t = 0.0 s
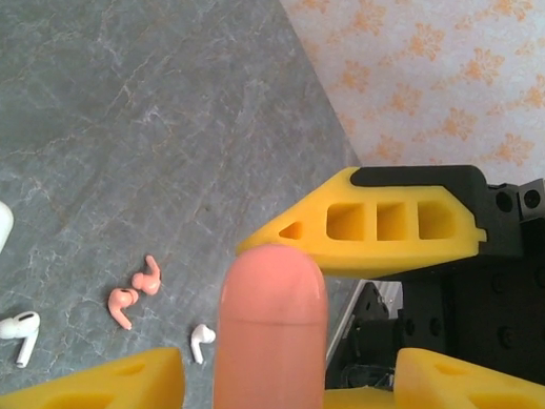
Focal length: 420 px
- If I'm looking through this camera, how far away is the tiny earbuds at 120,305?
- 308 millimetres
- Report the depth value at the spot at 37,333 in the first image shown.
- 265 millimetres
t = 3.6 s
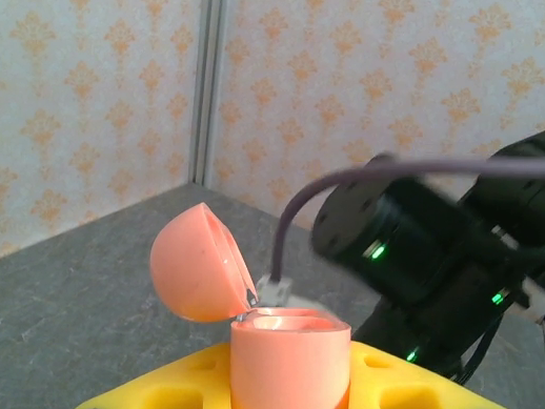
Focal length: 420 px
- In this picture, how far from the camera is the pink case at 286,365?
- 61 millimetres
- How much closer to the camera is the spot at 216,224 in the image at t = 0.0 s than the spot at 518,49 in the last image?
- 175 millimetres
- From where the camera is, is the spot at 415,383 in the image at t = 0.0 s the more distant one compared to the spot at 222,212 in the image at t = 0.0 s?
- no
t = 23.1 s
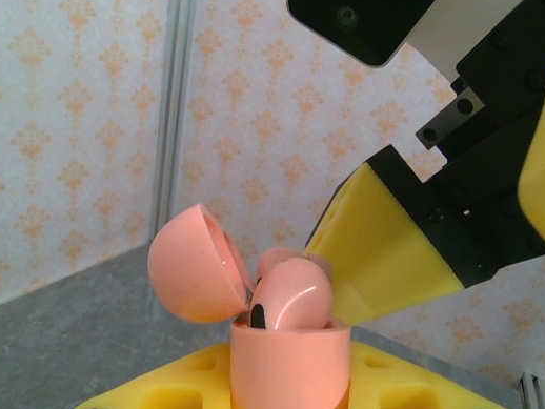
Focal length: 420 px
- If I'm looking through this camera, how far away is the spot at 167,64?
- 781 millimetres
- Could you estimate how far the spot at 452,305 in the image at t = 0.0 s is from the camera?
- 143 millimetres
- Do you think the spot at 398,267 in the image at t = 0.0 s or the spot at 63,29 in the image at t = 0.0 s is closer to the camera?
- the spot at 398,267 in the image at t = 0.0 s
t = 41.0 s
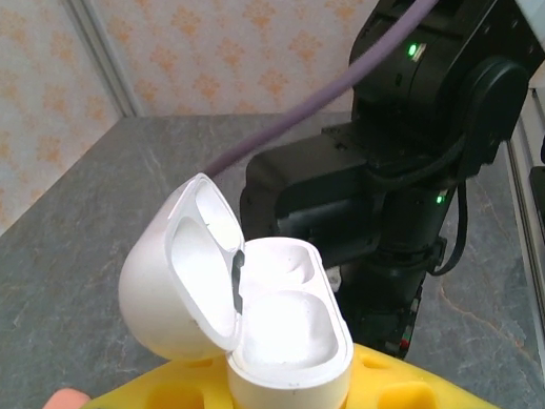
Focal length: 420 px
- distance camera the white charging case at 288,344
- 66 millimetres
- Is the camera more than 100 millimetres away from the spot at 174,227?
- no
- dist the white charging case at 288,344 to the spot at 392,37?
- 153 millimetres
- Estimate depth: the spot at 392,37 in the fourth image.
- 177 millimetres
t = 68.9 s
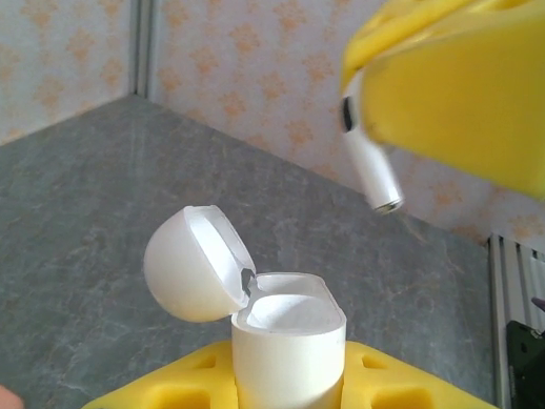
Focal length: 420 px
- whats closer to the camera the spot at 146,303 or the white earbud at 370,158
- the white earbud at 370,158
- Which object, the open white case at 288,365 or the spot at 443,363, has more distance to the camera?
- the spot at 443,363
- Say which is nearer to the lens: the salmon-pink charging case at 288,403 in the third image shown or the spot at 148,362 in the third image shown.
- the salmon-pink charging case at 288,403 in the third image shown
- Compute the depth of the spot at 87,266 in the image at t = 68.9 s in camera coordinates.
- 454 millimetres
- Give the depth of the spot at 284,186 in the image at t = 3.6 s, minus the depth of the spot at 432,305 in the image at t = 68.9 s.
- 323 millimetres
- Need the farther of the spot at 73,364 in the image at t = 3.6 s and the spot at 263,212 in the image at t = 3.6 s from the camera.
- the spot at 263,212 in the image at t = 3.6 s
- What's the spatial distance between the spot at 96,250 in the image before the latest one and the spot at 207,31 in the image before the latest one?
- 432 millimetres
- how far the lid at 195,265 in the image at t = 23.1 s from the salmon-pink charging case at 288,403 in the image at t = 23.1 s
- 25 millimetres
